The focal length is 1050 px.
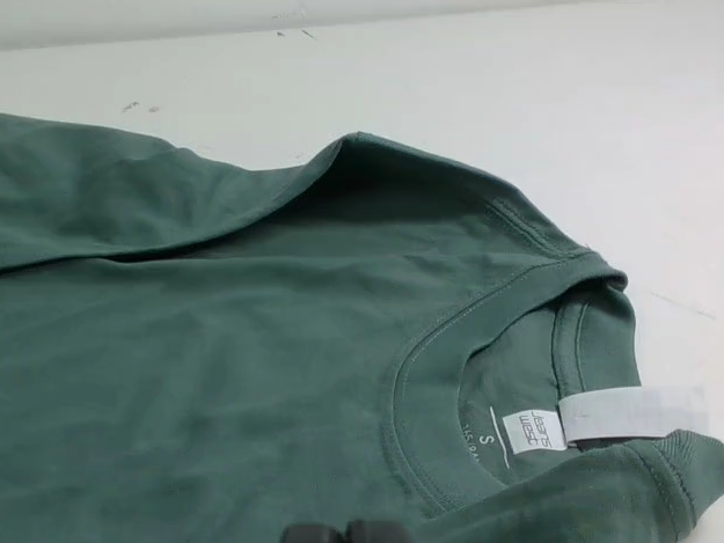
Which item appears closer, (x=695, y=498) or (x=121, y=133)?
(x=695, y=498)

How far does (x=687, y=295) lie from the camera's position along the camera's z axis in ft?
1.451

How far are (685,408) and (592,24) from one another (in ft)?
1.444

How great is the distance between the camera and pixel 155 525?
329 millimetres

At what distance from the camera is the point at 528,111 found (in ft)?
2.016

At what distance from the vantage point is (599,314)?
42.1cm

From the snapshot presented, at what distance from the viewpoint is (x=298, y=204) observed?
508mm

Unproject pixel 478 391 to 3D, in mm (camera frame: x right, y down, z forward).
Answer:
(43, 44, 383)

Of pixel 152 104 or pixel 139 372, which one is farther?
pixel 152 104

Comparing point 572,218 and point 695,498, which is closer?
point 695,498

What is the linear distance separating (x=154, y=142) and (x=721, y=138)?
29.9cm

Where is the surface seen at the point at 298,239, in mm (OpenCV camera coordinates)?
(-30, -15, 487)

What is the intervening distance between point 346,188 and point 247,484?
19.8 centimetres

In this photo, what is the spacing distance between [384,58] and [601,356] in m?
0.349

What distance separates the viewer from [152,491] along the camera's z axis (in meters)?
0.342

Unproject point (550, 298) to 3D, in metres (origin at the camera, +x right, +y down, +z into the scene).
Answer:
(0.075, 0.011, 0.423)

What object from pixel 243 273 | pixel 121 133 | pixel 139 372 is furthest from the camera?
pixel 121 133

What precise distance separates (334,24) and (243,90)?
139mm

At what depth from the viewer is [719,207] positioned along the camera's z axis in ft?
1.666

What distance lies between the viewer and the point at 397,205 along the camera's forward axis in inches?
19.69

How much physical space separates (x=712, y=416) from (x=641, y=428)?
0.039 meters

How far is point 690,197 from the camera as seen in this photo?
0.518m

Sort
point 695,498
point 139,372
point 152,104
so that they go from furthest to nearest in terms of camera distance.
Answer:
1. point 152,104
2. point 139,372
3. point 695,498
